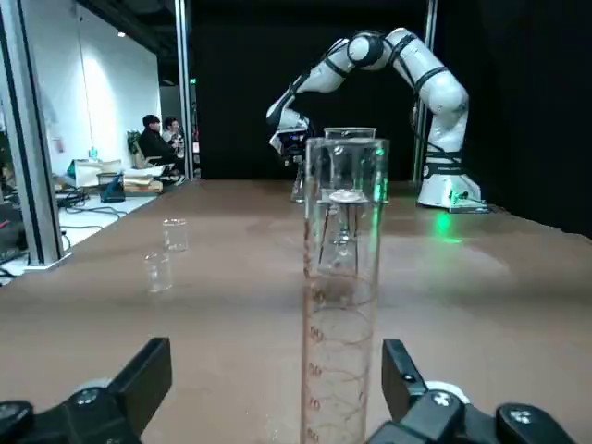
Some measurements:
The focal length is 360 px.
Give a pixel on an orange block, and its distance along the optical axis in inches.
This photo doesn't show any orange block.

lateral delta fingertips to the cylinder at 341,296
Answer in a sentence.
It comes to 1.0 inches to the right.

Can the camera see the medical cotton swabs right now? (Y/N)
N

